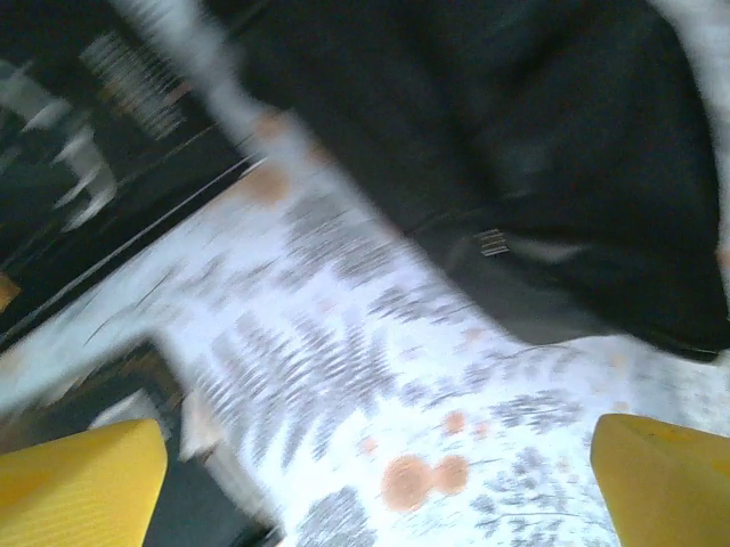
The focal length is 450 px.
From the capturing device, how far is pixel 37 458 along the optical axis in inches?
2.90

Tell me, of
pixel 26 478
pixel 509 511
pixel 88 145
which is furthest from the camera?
pixel 509 511

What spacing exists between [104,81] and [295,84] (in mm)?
105

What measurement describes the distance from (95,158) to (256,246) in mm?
100

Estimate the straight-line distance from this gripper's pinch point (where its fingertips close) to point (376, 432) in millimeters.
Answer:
228

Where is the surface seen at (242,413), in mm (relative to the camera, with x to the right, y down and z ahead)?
(-77, 85, 270)

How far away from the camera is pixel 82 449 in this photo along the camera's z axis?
0.252 feet

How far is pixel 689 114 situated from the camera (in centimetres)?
34.5

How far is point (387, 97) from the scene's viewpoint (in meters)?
0.236

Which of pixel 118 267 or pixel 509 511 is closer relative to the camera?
pixel 118 267

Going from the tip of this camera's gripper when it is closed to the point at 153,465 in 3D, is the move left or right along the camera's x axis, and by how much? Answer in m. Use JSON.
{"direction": "left", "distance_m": 0.046}

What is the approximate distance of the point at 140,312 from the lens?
0.252m

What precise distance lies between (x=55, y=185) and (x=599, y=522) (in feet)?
1.598

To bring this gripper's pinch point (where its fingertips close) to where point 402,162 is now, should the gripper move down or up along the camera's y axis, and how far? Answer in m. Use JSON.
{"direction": "up", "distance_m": 0.097}

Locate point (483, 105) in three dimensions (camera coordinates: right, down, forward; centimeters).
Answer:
(6.2, -9.2, 24.1)

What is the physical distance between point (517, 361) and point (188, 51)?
0.338 metres

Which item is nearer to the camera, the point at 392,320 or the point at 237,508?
the point at 237,508

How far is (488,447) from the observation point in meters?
0.350

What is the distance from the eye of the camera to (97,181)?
0.779 ft

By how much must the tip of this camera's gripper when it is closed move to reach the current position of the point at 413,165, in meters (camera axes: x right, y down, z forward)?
(0.023, -0.095, 0.153)

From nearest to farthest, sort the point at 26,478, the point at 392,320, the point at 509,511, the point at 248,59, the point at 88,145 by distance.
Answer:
the point at 26,478 → the point at 88,145 → the point at 248,59 → the point at 392,320 → the point at 509,511

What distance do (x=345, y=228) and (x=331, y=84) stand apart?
0.337 ft

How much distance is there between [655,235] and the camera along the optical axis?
0.276 meters

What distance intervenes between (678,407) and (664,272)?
0.290 m

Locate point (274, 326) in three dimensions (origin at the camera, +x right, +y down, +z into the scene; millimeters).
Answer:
(-61, 34, 286)

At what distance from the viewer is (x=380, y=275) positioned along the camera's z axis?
326 millimetres

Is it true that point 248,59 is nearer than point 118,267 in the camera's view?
No
